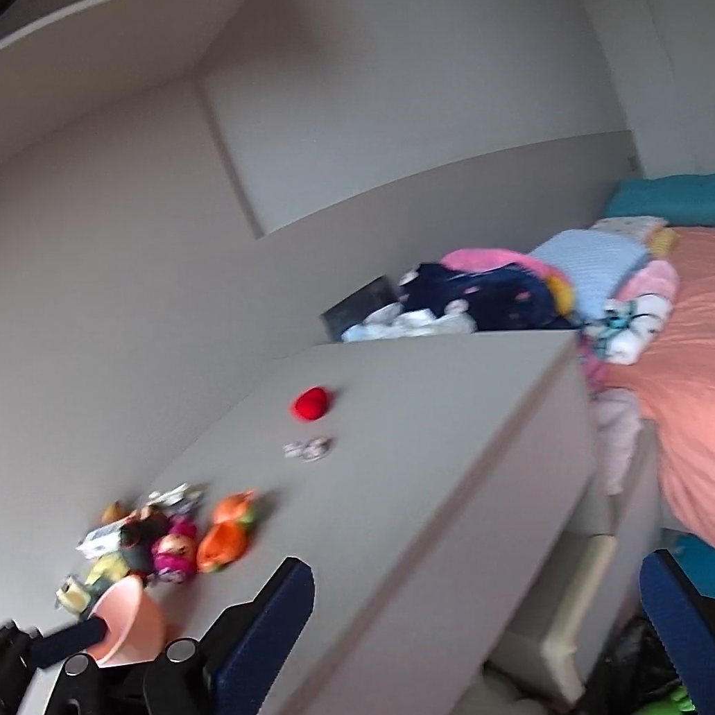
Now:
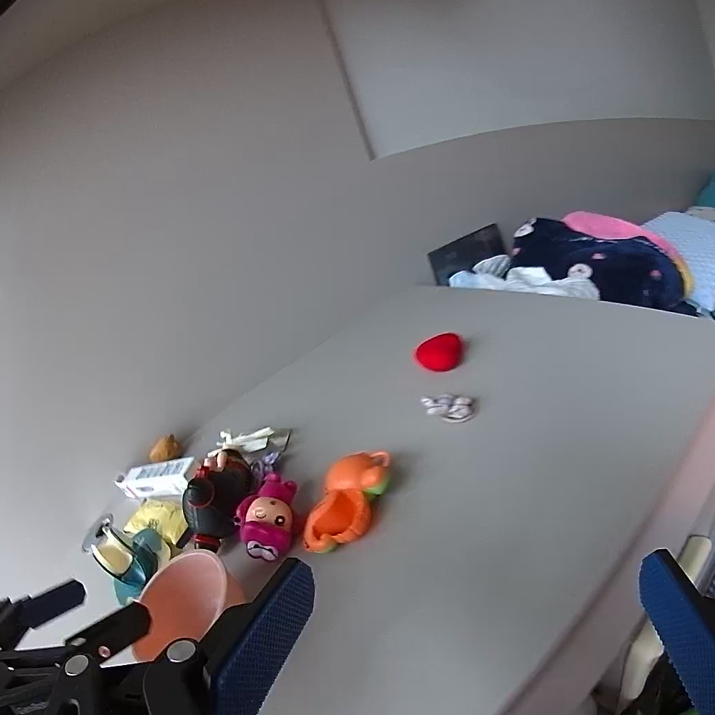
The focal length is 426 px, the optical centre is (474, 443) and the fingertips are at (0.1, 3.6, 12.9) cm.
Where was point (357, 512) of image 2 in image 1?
[232, 538]
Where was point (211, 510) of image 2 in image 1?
[138, 550]
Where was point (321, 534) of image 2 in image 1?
[209, 557]
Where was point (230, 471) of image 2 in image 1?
[153, 520]
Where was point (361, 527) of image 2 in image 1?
[238, 549]
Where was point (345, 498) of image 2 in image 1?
[225, 529]
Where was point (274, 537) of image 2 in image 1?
[178, 563]
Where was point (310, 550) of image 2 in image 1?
[203, 571]
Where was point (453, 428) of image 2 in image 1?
[314, 465]
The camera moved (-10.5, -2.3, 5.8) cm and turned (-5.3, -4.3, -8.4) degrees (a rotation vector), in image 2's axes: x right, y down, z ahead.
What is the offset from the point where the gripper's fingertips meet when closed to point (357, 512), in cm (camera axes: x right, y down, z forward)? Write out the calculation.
Match in image 1: (232, 538)
Lens distortion: too large to triangulate
Depth ~ 26.2 cm
Right of the camera ~ -7.5 cm
Down from the camera ~ 4.4 cm
Offset = (right, down, depth) - fingertips = (-7.5, 4.4, 26.2) - (0.1, 3.6, 12.9) = (-7.6, 0.8, 13.3) cm
Between the fingers? no
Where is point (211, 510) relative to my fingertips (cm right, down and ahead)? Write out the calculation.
Match in image 1: (138, 550)
Lens distortion: too large to triangulate
Depth ~ 26.3 cm
Right of the camera ~ -19.0 cm
Down from the camera ~ 4.8 cm
Offset = (right, down, depth) - fingertips = (-19.0, 4.8, 26.3) - (0.1, 3.6, 12.9) = (-19.1, 1.2, 13.4) cm
Between the fingers? no
